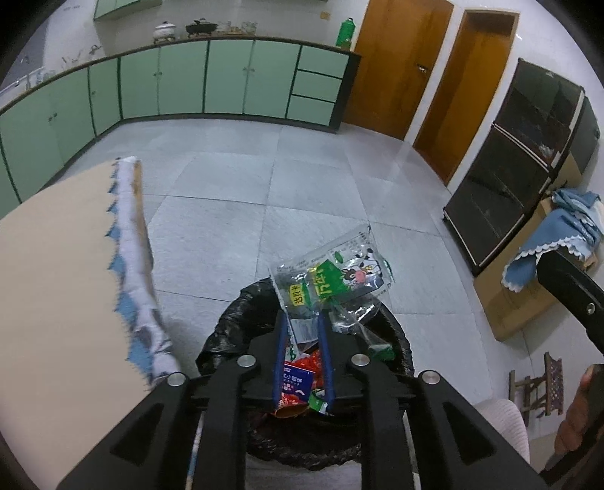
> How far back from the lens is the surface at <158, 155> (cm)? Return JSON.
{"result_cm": 111.7}
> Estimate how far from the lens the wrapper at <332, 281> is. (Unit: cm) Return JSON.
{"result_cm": 12.8}
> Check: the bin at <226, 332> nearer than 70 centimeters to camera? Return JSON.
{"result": true}
